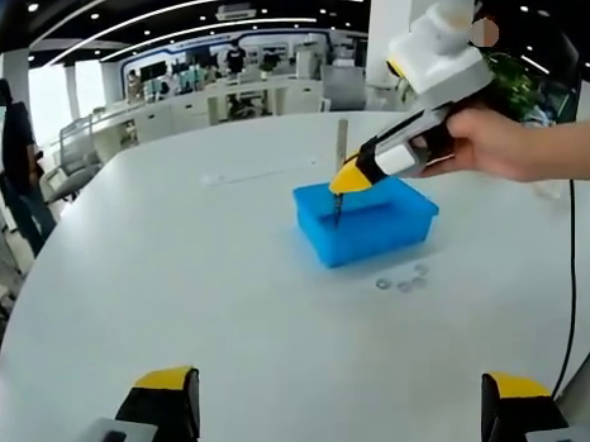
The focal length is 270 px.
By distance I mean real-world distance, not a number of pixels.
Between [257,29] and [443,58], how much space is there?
5.130 metres

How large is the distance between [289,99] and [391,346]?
2460mm

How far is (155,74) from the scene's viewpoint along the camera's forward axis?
356.9cm

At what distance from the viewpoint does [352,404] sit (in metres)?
0.182

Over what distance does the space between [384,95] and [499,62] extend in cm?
193.4

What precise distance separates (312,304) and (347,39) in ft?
17.614

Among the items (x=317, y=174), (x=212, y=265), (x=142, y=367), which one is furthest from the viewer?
(x=317, y=174)

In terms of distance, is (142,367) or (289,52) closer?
(142,367)

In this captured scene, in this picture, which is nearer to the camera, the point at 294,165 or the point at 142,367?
the point at 142,367

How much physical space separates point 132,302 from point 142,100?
4.491 meters

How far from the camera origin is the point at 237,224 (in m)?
0.414

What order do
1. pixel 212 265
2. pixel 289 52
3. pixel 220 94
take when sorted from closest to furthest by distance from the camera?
pixel 212 265, pixel 220 94, pixel 289 52

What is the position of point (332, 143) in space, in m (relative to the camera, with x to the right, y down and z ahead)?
(0.098, -0.215, 0.718)

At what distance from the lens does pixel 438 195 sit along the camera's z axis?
18.08 inches

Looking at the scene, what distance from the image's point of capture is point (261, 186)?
51.6 cm

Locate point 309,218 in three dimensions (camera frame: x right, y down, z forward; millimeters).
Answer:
(18, -3, 336)

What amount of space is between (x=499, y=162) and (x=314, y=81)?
7.824ft

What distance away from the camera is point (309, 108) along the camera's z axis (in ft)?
7.721

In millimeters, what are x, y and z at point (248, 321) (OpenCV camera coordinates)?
(-51, 103, 266)

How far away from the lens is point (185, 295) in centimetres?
30.0

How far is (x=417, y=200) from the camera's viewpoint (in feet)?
1.179

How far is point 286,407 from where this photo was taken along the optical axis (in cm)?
18.7

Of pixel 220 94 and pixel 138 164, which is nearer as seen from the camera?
pixel 138 164
